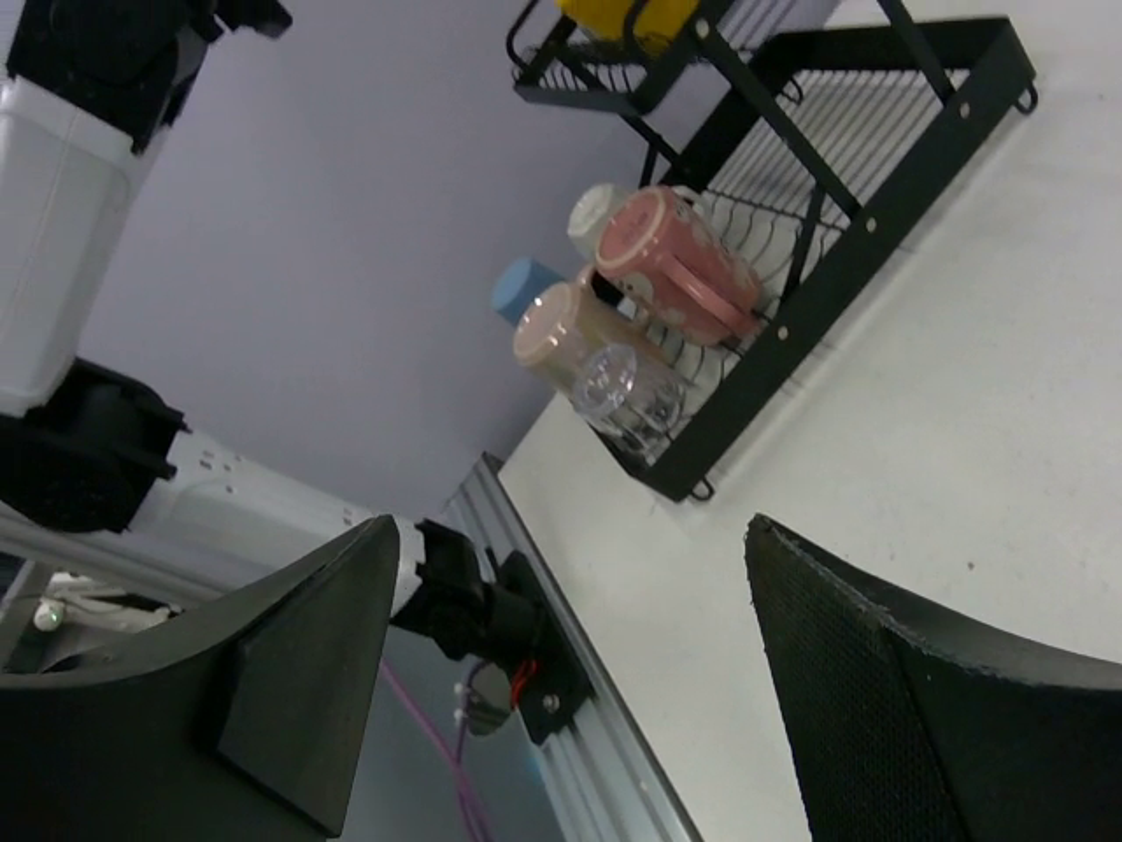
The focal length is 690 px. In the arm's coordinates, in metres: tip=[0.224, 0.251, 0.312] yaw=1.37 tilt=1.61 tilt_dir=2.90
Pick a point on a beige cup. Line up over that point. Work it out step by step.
Beige cup: at (561, 327)
Where the gripper would land: (1073, 791)
Gap right in the image ≈ -0.175 m
Gap up in the image ≈ 0.354 m
Image right, in the arm's axes = (cos(yaw), sin(yaw)) = (cos(1.37), sin(1.37)) = (0.199, 0.980)
Image up, in the arm's axes = (-sin(yaw), cos(yaw)) = (-0.980, 0.199)
Move = gap right × image right + gap up × image up = -0.175 × (0.199, 0.980) + 0.354 × (-0.980, 0.199) = (-0.382, -0.101) m
New position = tip + move = (0.224, 0.251) + (-0.382, -0.101) = (-0.158, 0.150) m
Length of the move = √((-0.382)² + (-0.101)²) = 0.395 m
Lined up already (within 0.02 m)? 0.395 ≥ 0.02, so no
